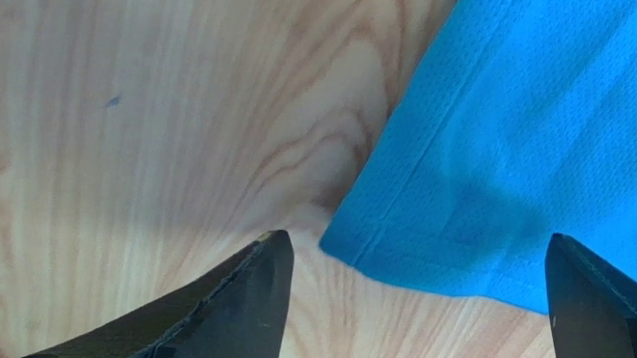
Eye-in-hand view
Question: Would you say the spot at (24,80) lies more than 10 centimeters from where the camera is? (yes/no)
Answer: Yes

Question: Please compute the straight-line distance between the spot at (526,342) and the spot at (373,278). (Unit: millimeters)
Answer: 60 millimeters

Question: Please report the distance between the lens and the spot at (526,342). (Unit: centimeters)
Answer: 19 centimeters

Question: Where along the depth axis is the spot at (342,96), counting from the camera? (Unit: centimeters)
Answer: 14 centimeters

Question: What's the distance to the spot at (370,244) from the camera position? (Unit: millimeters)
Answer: 156 millimeters

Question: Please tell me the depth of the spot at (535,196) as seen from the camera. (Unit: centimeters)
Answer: 15 centimeters

